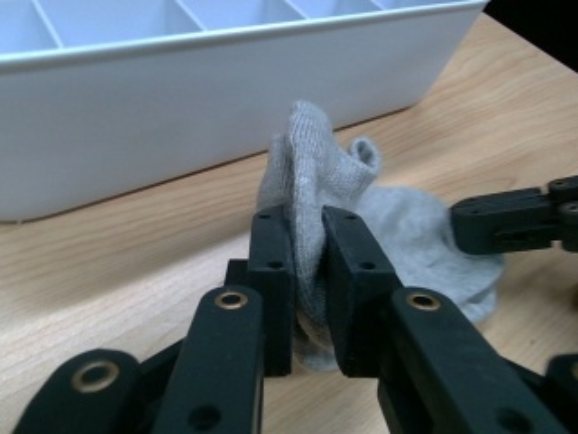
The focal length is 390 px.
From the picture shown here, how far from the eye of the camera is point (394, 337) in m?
0.070

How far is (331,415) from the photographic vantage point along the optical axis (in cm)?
14.3

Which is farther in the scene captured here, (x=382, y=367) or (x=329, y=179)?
(x=329, y=179)

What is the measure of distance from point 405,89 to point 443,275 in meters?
0.132

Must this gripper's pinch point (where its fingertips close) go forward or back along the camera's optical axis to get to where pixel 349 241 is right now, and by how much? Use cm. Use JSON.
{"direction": "back", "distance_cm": 2.7}

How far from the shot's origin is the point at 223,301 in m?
0.068

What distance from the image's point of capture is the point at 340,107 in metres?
0.227

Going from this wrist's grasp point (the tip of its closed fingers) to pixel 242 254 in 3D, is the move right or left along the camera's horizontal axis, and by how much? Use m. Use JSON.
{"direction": "left", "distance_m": 0.024}

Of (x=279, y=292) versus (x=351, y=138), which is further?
(x=351, y=138)

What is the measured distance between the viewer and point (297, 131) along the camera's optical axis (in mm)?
98

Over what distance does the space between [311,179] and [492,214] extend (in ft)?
0.383

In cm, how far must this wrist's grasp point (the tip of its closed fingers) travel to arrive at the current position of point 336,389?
7.0

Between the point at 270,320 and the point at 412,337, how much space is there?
0.091ft

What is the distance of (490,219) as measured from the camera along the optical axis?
0.179 m

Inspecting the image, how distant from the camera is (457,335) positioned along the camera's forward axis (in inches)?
2.44

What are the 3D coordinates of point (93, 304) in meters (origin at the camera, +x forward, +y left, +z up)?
(0.144, 0.074, -0.033)

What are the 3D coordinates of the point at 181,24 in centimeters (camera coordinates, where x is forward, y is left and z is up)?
(18.9, 5.3, 9.4)

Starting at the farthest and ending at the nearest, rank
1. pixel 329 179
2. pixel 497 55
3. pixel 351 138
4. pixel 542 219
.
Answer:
pixel 497 55, pixel 351 138, pixel 542 219, pixel 329 179

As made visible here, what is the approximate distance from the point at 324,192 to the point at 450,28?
180mm

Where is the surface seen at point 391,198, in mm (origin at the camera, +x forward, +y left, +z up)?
(198, -50, 9)

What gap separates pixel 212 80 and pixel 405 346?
0.408ft

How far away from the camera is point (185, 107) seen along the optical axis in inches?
6.09

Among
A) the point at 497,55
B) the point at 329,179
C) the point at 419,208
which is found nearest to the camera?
the point at 329,179

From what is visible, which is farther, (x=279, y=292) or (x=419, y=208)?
(x=419, y=208)

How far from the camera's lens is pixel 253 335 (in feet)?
0.199

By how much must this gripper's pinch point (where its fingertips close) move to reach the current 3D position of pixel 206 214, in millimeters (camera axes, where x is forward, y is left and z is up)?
(70, 42, 9)

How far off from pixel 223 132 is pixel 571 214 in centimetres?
15.0
